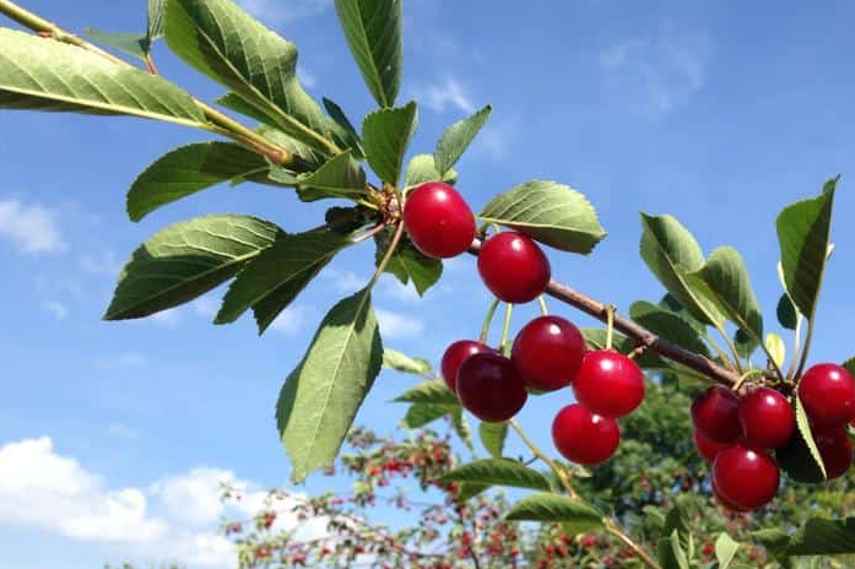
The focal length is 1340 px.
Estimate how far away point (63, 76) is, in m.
0.31
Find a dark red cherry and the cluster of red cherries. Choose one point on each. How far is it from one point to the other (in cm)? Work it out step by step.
Dark red cherry: at (438, 220), depth ≈ 33.5 cm
Cluster of red cherries: at (534, 343), depth ≈ 37.4 cm
Difference in the image plane ≈ 4.0 cm
Depth difference = 37.4 - 33.5 = 3.9 cm
Distance = √(difference in the image plane² + depth difference²) = √(4.0² + 3.9²) = 5.6 cm
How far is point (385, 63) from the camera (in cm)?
35.1
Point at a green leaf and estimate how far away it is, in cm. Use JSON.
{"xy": [329, 384], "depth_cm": 34.5}
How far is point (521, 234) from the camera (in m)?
0.36
